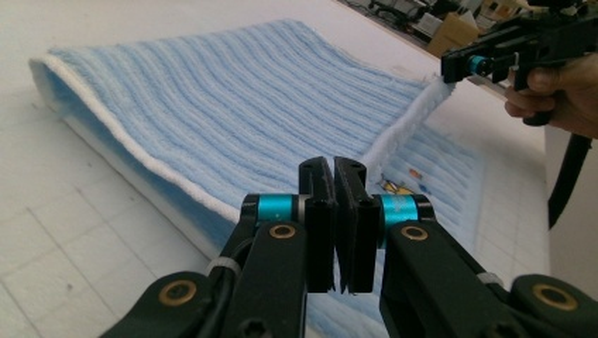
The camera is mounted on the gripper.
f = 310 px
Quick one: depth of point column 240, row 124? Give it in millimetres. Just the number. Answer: 218
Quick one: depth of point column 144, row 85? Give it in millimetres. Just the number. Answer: 205
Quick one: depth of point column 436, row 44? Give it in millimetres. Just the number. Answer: 2765
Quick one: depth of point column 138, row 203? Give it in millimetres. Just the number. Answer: 154
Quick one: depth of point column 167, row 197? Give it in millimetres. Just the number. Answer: 161
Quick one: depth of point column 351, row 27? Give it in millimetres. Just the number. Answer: 492
